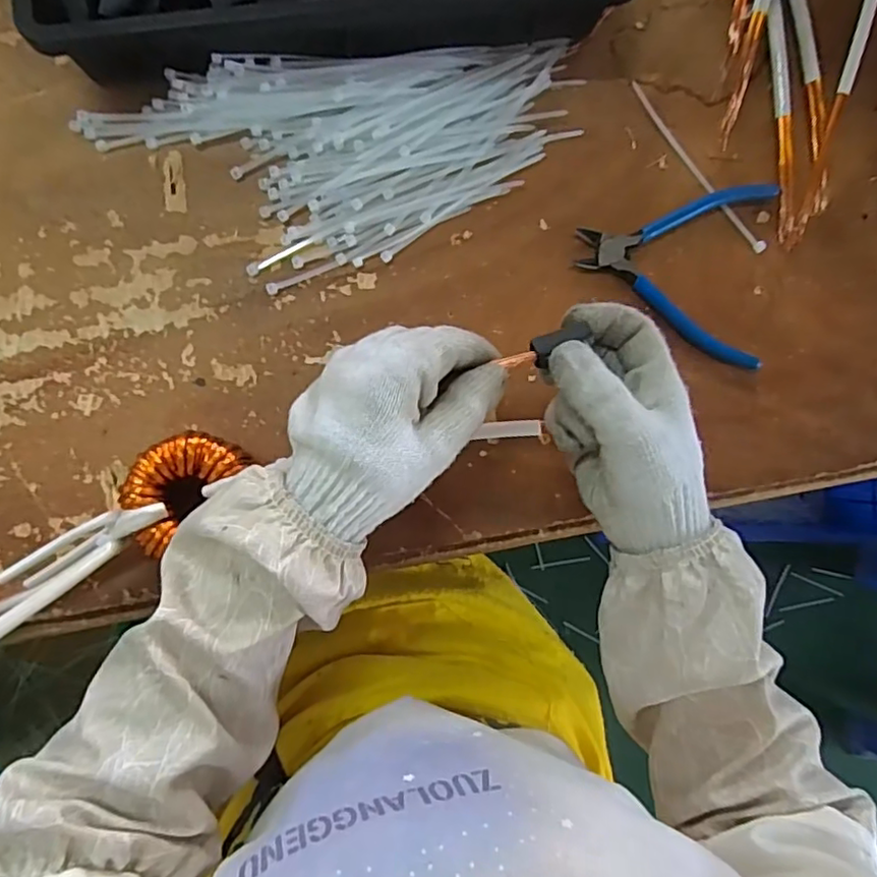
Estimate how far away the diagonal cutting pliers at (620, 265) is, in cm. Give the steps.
Edge pixels: (576, 229), (759, 366)
Real size across the line of sight ≈ 15.7 cm
Size in pixels = sqrt((759 - 576)^2 + (366 - 229)^2) = 229 px
Focal length ≈ 620 px
Distance = focal length * real size / size in pixels = 620 * 15.7 / 229 = 42.5 cm
